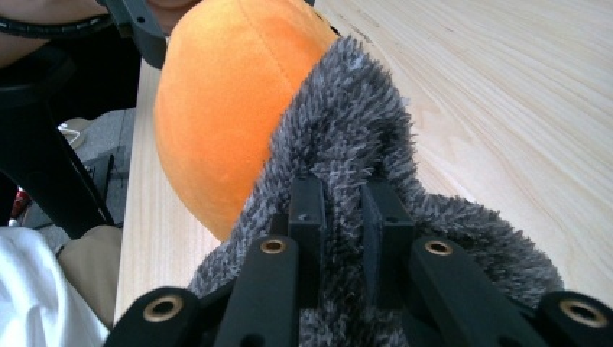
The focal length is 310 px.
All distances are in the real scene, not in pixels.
The straight-line distance between point (168, 197) and point (393, 18) is 32.4 cm.
A straight line from the ball at (219, 109) to point (117, 132) would be 168.2 cm long.
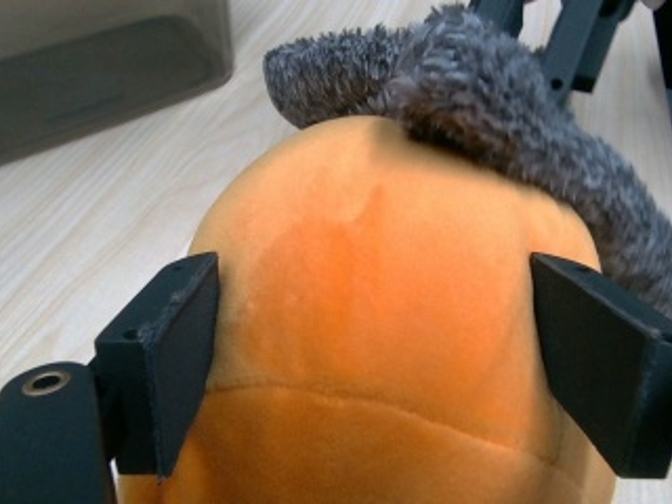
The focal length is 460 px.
The straight-line distance between the plush at (381, 276) and point (19, 164) is 26.2 cm.
A straight line from point (219, 360) to point (208, 32) would be 24.2 cm long.
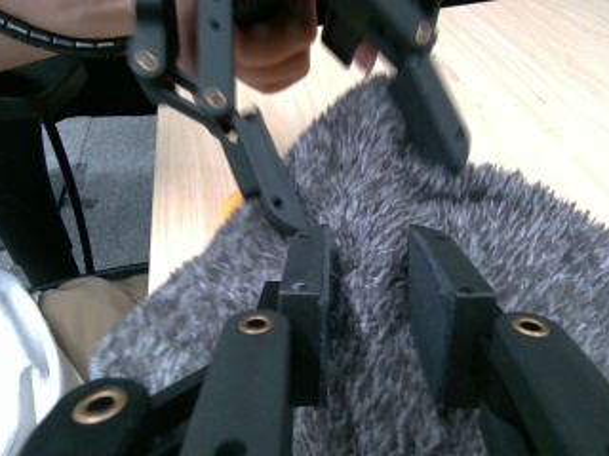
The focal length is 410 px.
The straight-line distance between point (402, 126) and the cloth at (512, 247) is 6.1 cm.
A straight line from point (250, 94) to point (471, 194) would be 31.2 cm long.
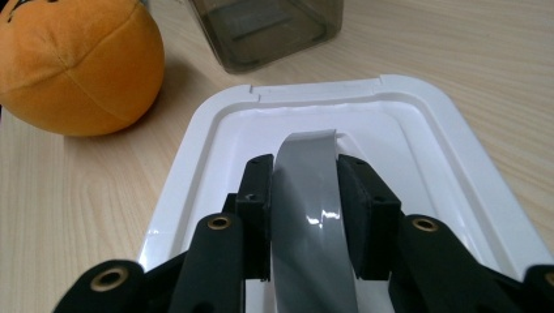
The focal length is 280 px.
The straight-line distance between the flat grey strip at (307, 215) and point (303, 258) is 1.2 cm.
A straight line from point (119, 86) to point (289, 144) would be 15.5 cm long.
